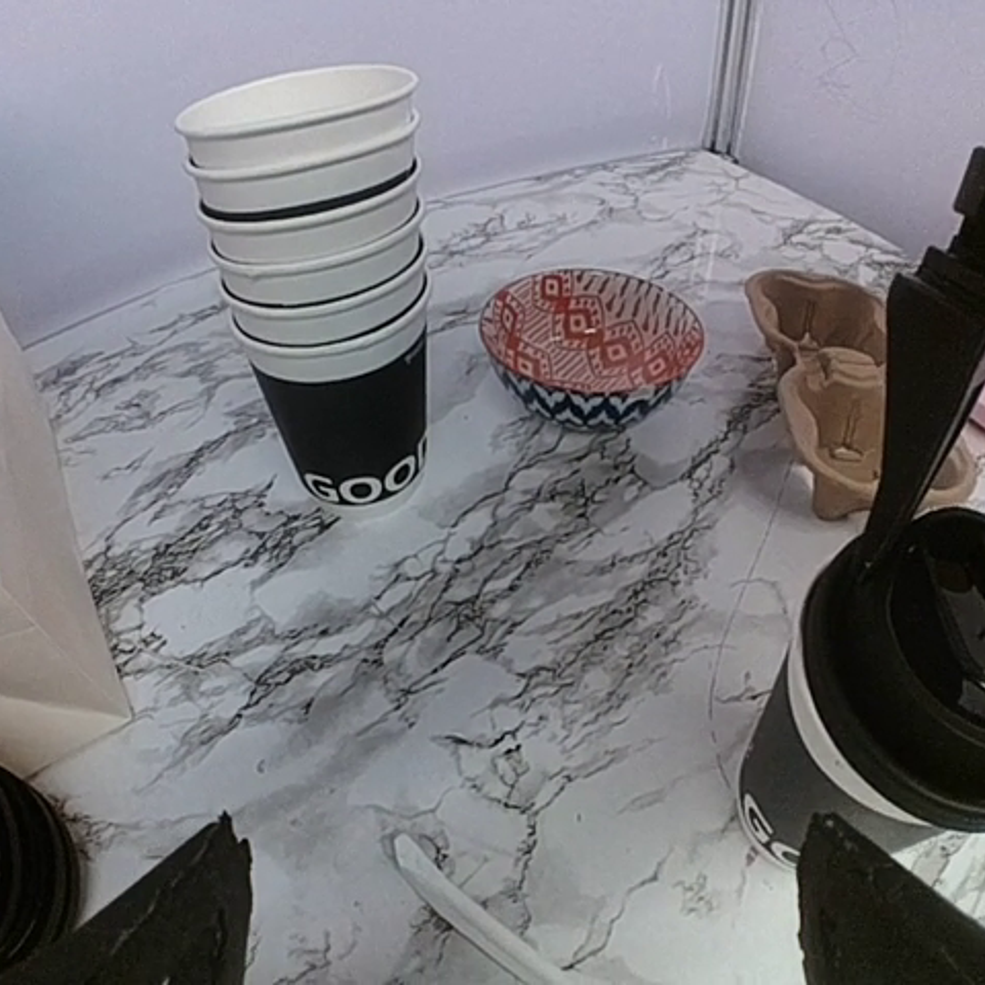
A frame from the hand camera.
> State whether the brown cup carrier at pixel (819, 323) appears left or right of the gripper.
right
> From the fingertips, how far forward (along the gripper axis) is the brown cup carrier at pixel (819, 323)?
38.1 centimetres
